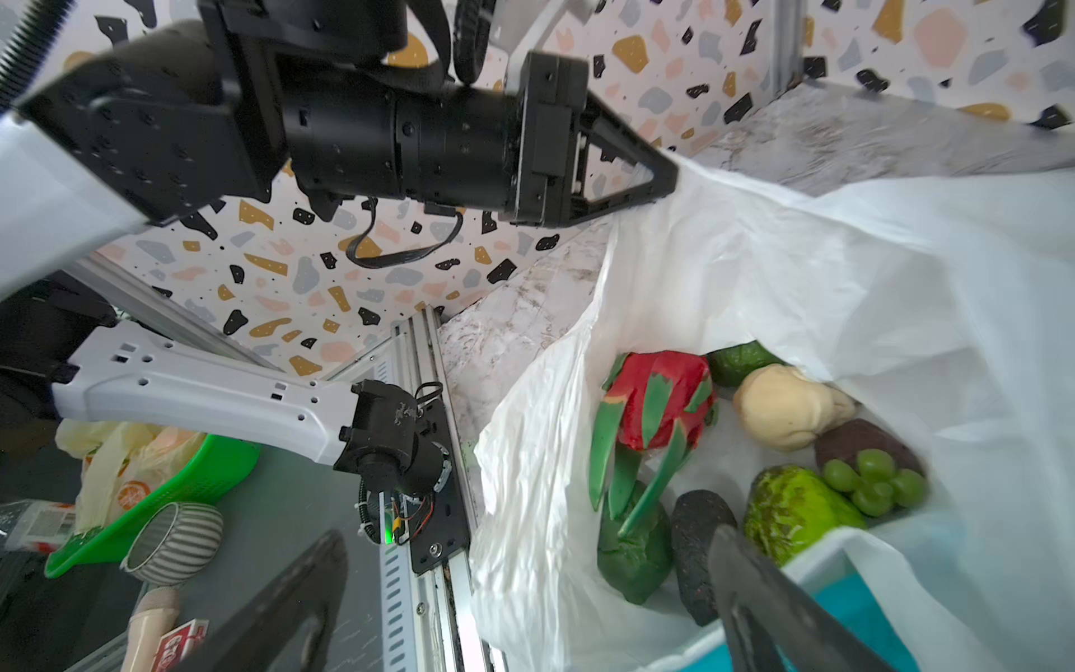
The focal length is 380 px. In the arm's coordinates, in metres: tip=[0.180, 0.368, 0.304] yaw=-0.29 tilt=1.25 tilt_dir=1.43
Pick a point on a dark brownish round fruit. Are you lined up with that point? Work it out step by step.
Dark brownish round fruit: pixel (861, 435)
Where the gripper would land if lowered vertically: (679, 653)
Gap right in the picture ≈ 0.160 m
Gap up in the picture ≈ 0.103 m
Picture right, in the arm's axes = (cos(yaw), sin(yaw)) = (cos(-0.29), sin(-0.29)) = (0.958, -0.286)
Picture up, in the arm's axes = (-sin(yaw), cos(yaw)) = (0.286, 0.958)
Move = gap right · picture right + gap up · picture up = 0.160 · (0.958, -0.286) + 0.103 · (0.286, 0.958) = (0.183, 0.053) m
New position = tip + move = (0.180, 0.368) + (0.183, 0.053) = (0.363, 0.421) m
Distance to move = √(0.183² + 0.053²) = 0.191 m
Lined up (within 0.02 m)? 0.191 ≥ 0.02, so no
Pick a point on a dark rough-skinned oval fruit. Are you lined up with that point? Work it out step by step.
Dark rough-skinned oval fruit: pixel (695, 540)
Where the gripper would land if lowered vertically: (679, 653)
Gap right in the picture ≈ 0.032 m
Gap up in the picture ≈ 0.057 m
Picture right, in the arm's axes = (cos(yaw), sin(yaw)) = (cos(-0.29), sin(-0.29)) = (0.958, -0.286)
Picture up, in the arm's axes = (-sin(yaw), cos(yaw)) = (0.286, 0.958)
Move = gap right · picture right + gap up · picture up = 0.032 · (0.958, -0.286) + 0.057 · (0.286, 0.958) = (0.047, 0.045) m
New position = tip + move = (0.180, 0.368) + (0.047, 0.045) = (0.227, 0.413) m
Distance to move = √(0.047² + 0.045²) = 0.065 m
Lined up (within 0.02 m)? 0.065 ≥ 0.02, so no
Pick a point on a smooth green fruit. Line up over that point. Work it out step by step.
Smooth green fruit: pixel (634, 553)
Where the gripper would land if lowered vertically: (679, 653)
Gap right in the picture ≈ -0.013 m
Gap up in the picture ≈ 0.054 m
Picture right, in the arm's axes = (cos(yaw), sin(yaw)) = (cos(-0.29), sin(-0.29)) = (0.958, -0.286)
Picture up, in the arm's axes = (-sin(yaw), cos(yaw)) = (0.286, 0.958)
Move = gap right · picture right + gap up · picture up = -0.013 · (0.958, -0.286) + 0.054 · (0.286, 0.958) = (0.003, 0.055) m
New position = tip + move = (0.180, 0.368) + (0.003, 0.055) = (0.183, 0.423) m
Distance to move = √(0.003² + 0.055²) = 0.055 m
Lined up before moving (within 0.02 m)? 0.055 ≥ 0.02, so no
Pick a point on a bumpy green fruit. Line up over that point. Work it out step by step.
Bumpy green fruit: pixel (797, 505)
Where the gripper would land if lowered vertically: (679, 653)
Gap right in the picture ≈ 0.101 m
Gap up in the picture ≈ 0.063 m
Picture right, in the arm's axes = (cos(yaw), sin(yaw)) = (cos(-0.29), sin(-0.29)) = (0.958, -0.286)
Picture up, in the arm's axes = (-sin(yaw), cos(yaw)) = (0.286, 0.958)
Move = gap right · picture right + gap up · picture up = 0.101 · (0.958, -0.286) + 0.063 · (0.286, 0.958) = (0.115, 0.031) m
New position = tip + move = (0.180, 0.368) + (0.115, 0.031) = (0.295, 0.399) m
Distance to move = √(0.115² + 0.031²) = 0.119 m
Lined up before moving (within 0.02 m)? 0.119 ≥ 0.02, so no
